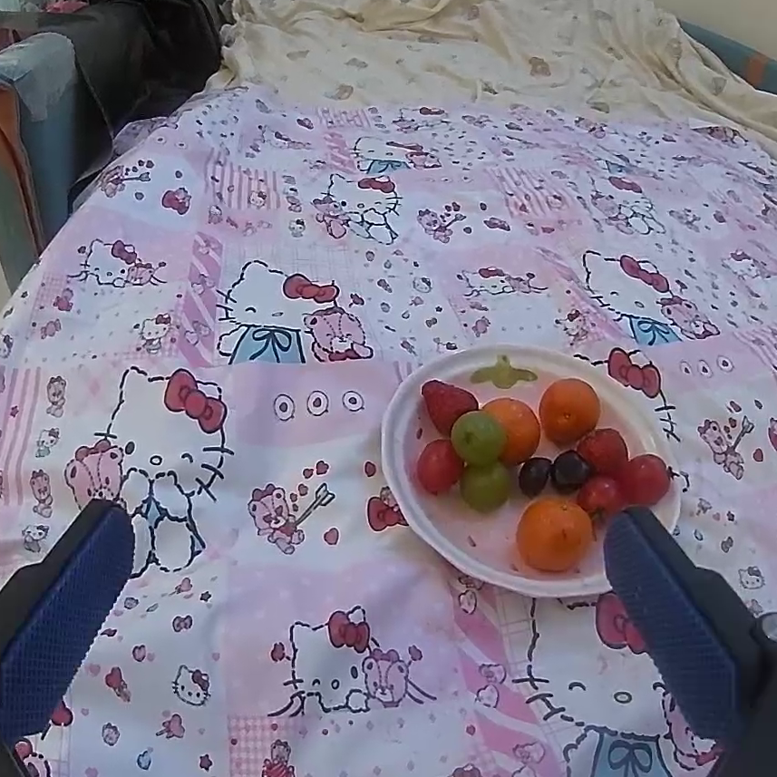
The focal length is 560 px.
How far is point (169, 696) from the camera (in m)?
0.202
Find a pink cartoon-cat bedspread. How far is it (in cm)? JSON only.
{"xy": [300, 712], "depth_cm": 21.2}
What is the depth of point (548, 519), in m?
0.286
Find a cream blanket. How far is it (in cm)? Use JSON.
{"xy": [532, 37], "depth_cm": 123.3}
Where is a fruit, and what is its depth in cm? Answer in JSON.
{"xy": [522, 430], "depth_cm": 33.4}
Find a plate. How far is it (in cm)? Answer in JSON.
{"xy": [471, 540], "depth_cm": 30.8}
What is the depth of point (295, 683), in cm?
22.0
